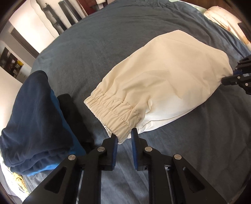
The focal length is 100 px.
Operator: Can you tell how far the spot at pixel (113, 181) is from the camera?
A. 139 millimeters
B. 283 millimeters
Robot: A
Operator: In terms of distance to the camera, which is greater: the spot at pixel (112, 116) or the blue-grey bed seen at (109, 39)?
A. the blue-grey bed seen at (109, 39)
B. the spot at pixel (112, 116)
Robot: A
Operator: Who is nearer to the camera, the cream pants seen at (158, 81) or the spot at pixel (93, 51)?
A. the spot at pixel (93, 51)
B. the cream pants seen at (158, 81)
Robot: B
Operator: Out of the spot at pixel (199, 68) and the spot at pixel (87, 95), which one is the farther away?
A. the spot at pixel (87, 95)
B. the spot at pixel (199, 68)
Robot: A
